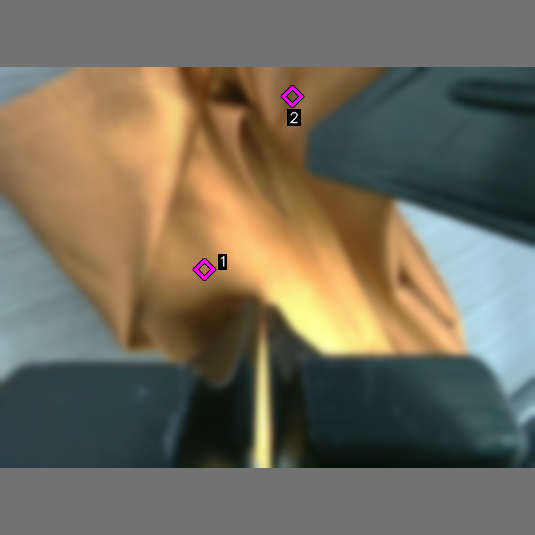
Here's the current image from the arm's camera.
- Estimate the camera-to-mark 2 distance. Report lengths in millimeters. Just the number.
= 110
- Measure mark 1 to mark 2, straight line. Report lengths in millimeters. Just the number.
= 74
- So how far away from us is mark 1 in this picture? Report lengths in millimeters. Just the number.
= 139
